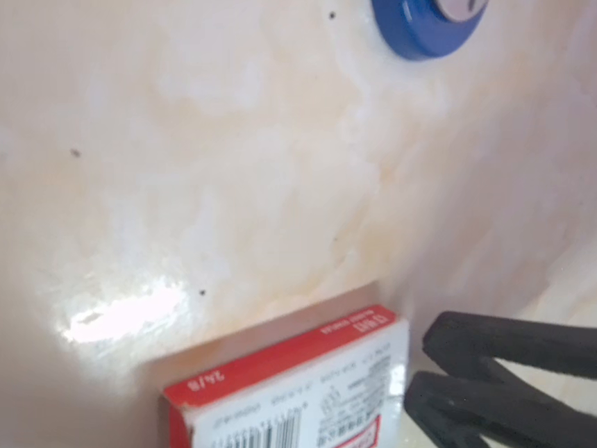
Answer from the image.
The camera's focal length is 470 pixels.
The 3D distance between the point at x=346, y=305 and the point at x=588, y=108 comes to 13 cm.
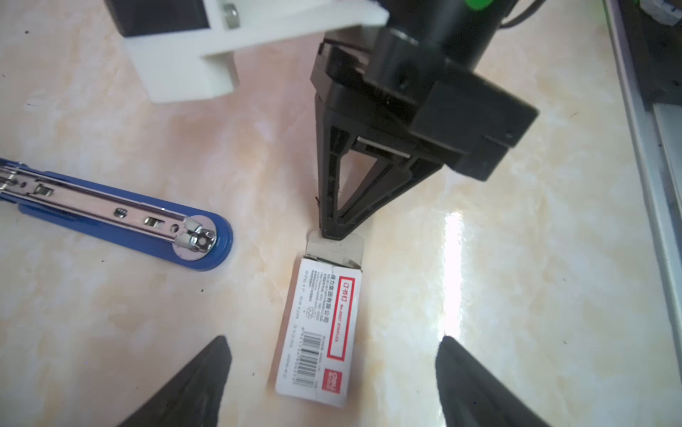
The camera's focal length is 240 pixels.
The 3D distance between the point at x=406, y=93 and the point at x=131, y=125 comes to 23 cm.
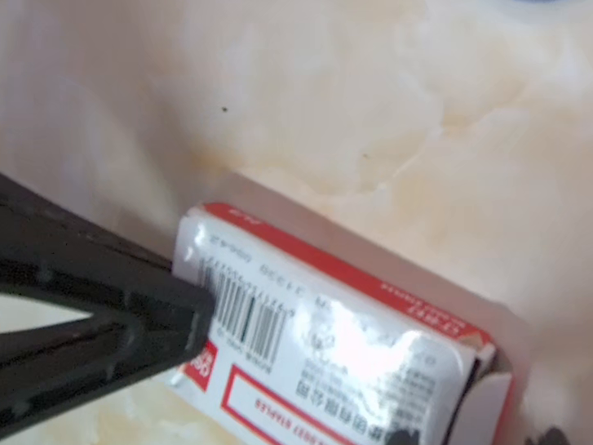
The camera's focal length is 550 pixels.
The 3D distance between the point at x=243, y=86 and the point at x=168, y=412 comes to 8 cm.
